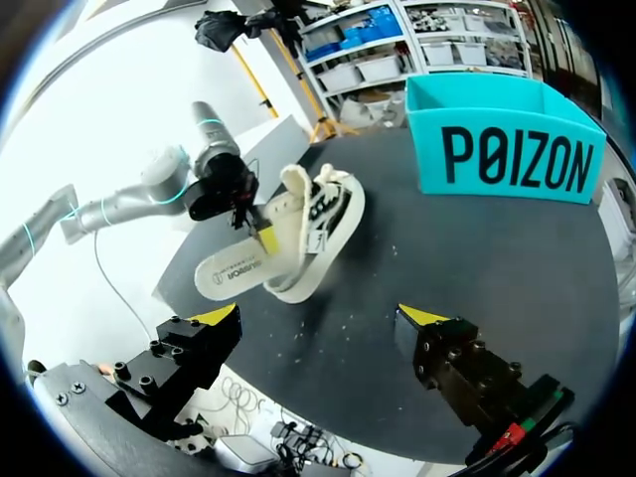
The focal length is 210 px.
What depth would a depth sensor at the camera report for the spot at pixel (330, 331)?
Approximately 25.8 cm

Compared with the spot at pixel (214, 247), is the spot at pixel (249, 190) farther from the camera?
No

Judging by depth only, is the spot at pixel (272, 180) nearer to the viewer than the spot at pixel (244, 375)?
No

